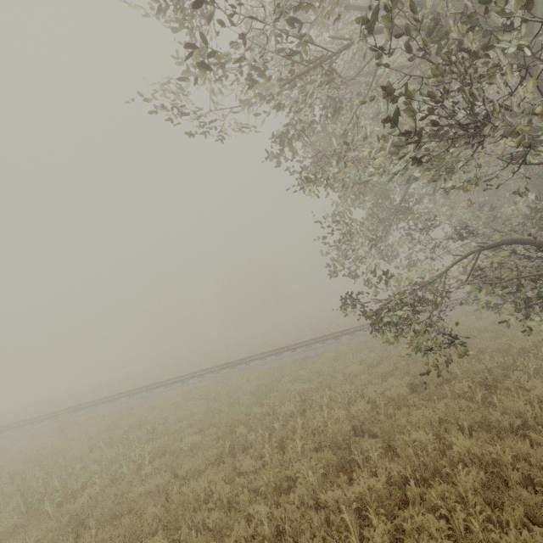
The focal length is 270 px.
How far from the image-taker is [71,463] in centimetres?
930

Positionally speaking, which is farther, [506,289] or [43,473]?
[43,473]

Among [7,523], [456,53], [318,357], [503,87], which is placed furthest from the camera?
[318,357]

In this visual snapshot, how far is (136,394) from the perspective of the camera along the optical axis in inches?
719

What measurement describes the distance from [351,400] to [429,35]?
30.8ft

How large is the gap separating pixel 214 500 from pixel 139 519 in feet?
4.87

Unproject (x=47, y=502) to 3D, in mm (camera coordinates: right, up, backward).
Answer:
(-5758, -5954, -6992)

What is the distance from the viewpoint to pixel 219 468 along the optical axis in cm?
709

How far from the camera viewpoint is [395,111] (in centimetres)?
357

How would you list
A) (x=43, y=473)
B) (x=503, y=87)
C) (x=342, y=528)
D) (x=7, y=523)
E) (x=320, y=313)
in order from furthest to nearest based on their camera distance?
(x=320, y=313), (x=43, y=473), (x=7, y=523), (x=342, y=528), (x=503, y=87)

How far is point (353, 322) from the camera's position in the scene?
27281mm

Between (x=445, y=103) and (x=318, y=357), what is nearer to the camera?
(x=445, y=103)

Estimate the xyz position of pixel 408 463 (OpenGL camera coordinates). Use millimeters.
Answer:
(2654, -3722, -5258)

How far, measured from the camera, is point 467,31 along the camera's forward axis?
3586 mm

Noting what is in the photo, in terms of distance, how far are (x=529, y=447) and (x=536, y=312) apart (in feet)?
13.6

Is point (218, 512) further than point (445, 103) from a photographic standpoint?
Yes

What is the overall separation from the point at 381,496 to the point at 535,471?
2516 mm

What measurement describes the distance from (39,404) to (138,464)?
29.3 metres

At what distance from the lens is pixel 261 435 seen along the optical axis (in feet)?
25.0

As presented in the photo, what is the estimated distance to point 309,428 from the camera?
7.94 m

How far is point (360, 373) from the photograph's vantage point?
11.7 meters
